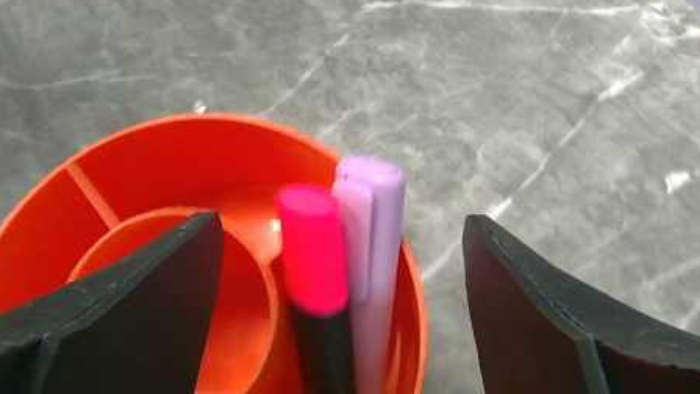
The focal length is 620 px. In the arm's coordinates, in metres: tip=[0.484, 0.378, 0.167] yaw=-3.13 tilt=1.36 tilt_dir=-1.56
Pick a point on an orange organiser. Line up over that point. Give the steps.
Orange organiser: pixel (141, 168)
Spot straight below the gripper: (345, 275)
Error right in the picture ≈ -0.077 m
Error up in the picture ≈ 0.048 m
Picture right, in the arm's axes = (cos(yaw), sin(yaw)) = (cos(-3.13), sin(-3.13)) = (-1.000, -0.012)
Picture up, in the arm's axes = (-sin(yaw), cos(yaw)) = (0.012, -1.000)
Move = error right × picture right + error up × picture up = -0.077 × (-1.000, -0.012) + 0.048 × (0.012, -1.000) = (0.078, -0.047) m
New position = tip + move = (0.484, 0.378) + (0.078, -0.047) = (0.562, 0.331) m
Distance to move = √(0.078² + (-0.047)²) = 0.091 m
Lined up already (within 0.02 m)? 0.091 ≥ 0.02, so no
